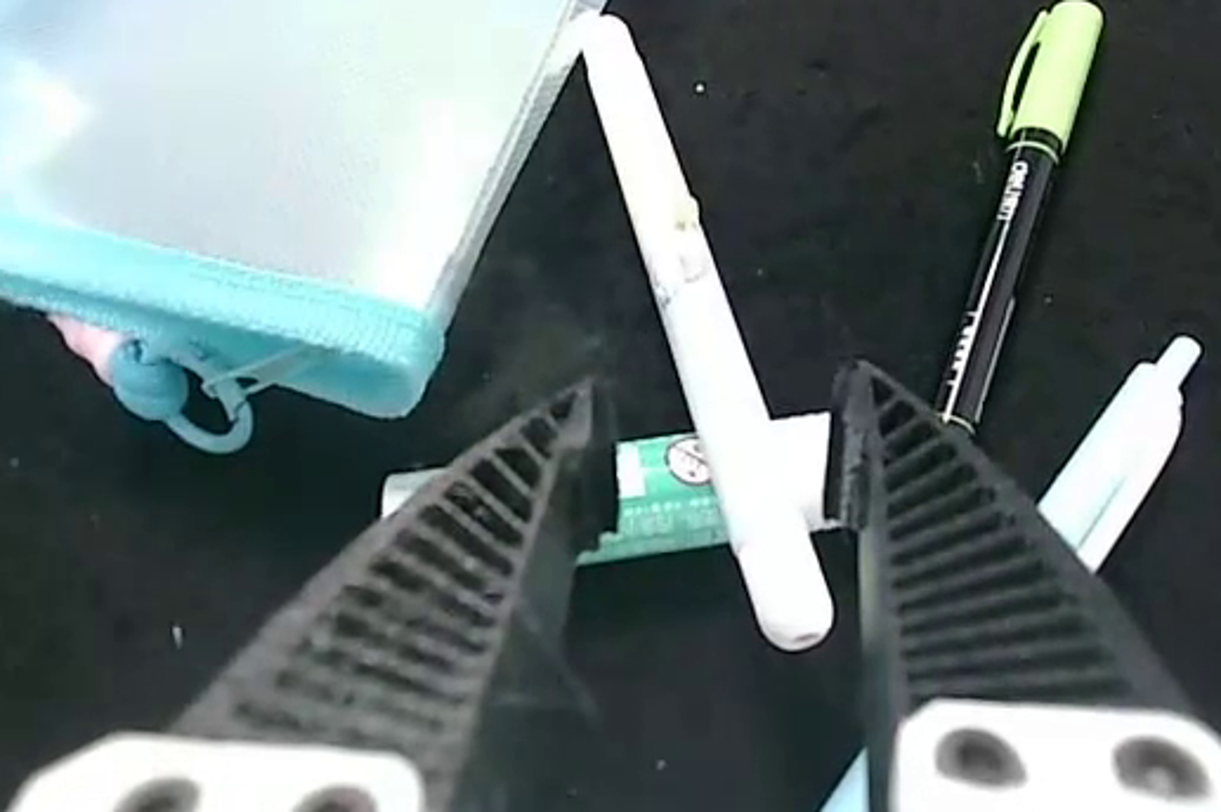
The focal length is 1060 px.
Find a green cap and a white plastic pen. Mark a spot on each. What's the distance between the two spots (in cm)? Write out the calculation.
Green cap: pixel (1066, 29), depth ≈ 23.1 cm
White plastic pen: pixel (768, 534), depth ≈ 15.4 cm
Offset in the image plane ≈ 11.3 cm
Depth offset = 23.1 - 15.4 = 7.7 cm
Straight-line distance = √(offset in the image plane² + depth offset²) = √(11.3² + 7.7²) = 13.7 cm
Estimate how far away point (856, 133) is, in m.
0.224
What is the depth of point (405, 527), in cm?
10.5
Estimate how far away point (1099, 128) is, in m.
0.228
